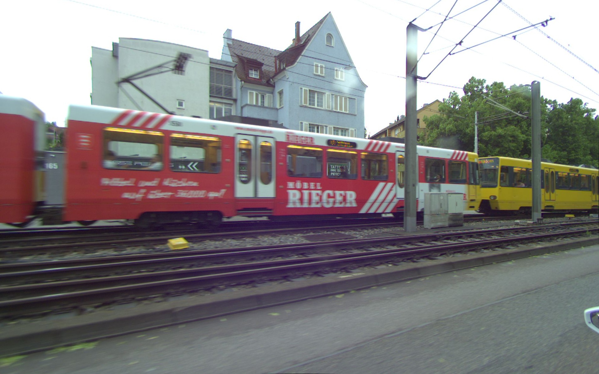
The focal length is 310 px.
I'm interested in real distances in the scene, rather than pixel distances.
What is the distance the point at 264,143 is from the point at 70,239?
23.9 feet

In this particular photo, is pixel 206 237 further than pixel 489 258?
Yes

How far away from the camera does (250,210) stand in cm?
1032

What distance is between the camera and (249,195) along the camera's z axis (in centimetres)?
1024

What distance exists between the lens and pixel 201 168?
376 inches

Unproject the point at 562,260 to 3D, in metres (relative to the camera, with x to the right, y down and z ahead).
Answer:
(5.72, 1.51, 6.75)

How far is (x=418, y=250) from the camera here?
6894 mm

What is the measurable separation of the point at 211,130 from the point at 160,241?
11.9 feet

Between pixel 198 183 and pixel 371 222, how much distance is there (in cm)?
685

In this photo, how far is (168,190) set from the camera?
29.6 feet

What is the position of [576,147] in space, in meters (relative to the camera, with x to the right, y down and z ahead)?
(44.59, -6.51, 49.83)

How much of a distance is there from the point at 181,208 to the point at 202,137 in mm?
3435

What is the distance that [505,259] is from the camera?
6740 mm

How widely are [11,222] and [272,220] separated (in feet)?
26.2

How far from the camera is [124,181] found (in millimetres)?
8466

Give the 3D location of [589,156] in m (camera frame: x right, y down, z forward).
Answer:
(49.50, -5.44, 52.77)

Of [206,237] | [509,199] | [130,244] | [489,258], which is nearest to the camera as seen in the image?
[489,258]

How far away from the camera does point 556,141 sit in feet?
166

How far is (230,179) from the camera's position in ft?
32.6

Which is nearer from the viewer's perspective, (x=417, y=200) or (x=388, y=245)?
(x=388, y=245)

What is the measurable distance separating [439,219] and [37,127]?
1347cm

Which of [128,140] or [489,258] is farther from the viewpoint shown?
[128,140]

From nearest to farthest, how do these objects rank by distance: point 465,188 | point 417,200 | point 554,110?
point 417,200 < point 465,188 < point 554,110
